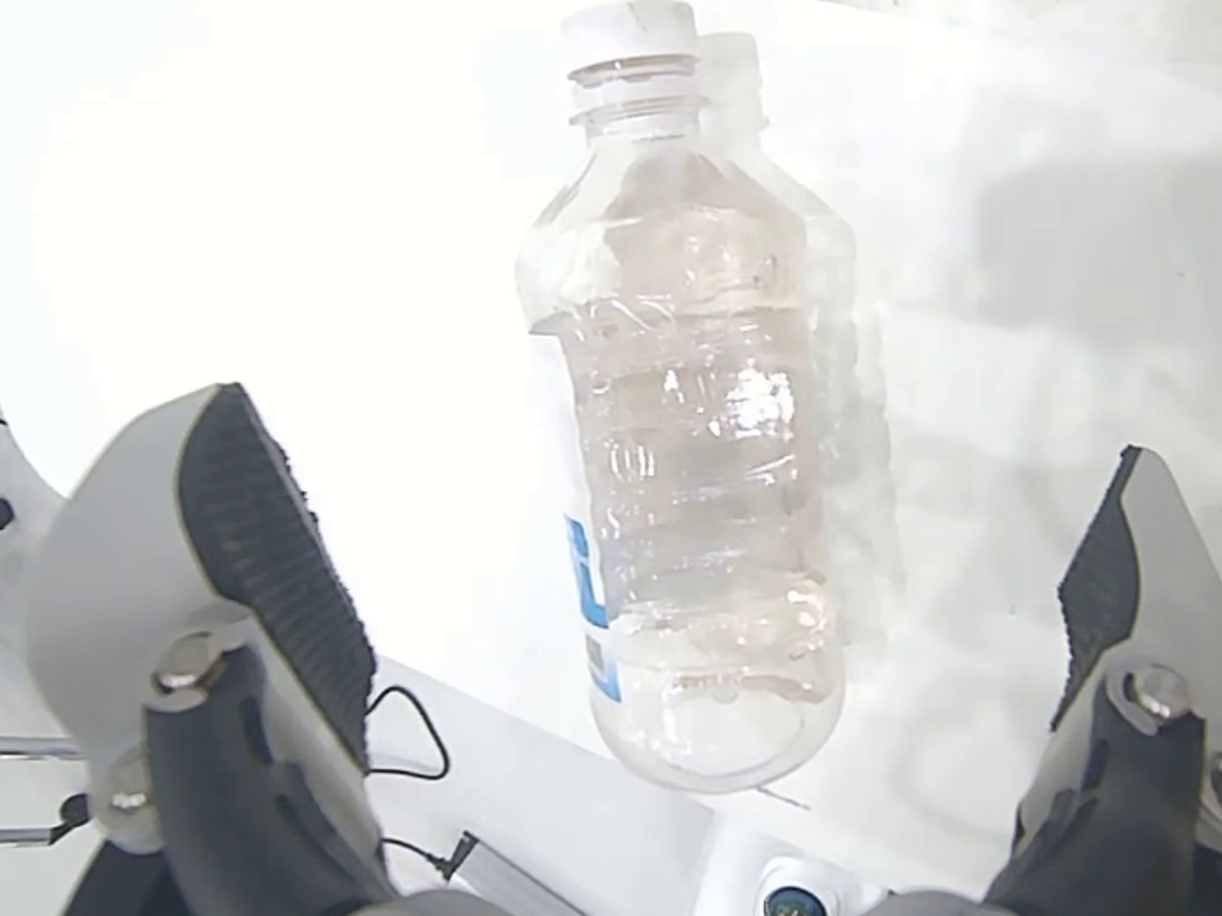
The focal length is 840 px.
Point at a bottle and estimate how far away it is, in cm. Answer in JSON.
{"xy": [665, 275], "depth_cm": 16.9}
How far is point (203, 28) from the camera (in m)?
0.256
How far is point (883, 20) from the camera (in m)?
0.191
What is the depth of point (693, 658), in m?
0.190
